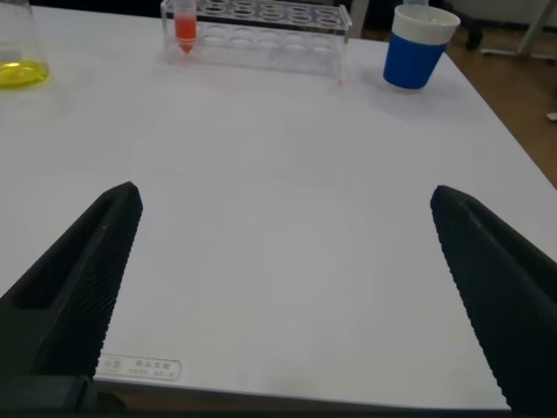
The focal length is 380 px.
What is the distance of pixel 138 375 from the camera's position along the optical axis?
0.676 feet

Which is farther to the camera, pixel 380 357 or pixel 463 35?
pixel 463 35

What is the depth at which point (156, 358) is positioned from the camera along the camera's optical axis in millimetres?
216

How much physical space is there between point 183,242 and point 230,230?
37mm

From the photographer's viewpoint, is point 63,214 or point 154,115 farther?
point 154,115

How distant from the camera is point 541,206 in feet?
1.199

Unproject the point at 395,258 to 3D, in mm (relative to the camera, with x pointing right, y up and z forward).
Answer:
(90, -38, 296)

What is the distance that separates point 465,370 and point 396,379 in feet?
0.151

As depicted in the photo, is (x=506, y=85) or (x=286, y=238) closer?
(x=286, y=238)

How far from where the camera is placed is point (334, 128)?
424 mm

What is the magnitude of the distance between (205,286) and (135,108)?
249 millimetres

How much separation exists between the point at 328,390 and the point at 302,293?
6.6 cm

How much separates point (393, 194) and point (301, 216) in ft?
0.314

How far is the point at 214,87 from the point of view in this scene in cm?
46.5

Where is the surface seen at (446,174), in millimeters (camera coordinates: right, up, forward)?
(167, 34, 384)

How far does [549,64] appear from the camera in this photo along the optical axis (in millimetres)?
2743

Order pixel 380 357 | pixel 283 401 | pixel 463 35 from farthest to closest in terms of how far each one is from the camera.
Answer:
pixel 463 35
pixel 380 357
pixel 283 401

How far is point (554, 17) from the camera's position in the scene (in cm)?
327.5

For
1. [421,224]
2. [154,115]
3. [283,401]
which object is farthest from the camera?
[154,115]

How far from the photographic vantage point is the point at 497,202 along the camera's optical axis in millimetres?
361

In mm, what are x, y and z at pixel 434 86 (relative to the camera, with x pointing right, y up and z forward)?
(215, 169, 532)

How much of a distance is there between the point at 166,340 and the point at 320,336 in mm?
96

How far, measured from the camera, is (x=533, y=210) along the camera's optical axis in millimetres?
358
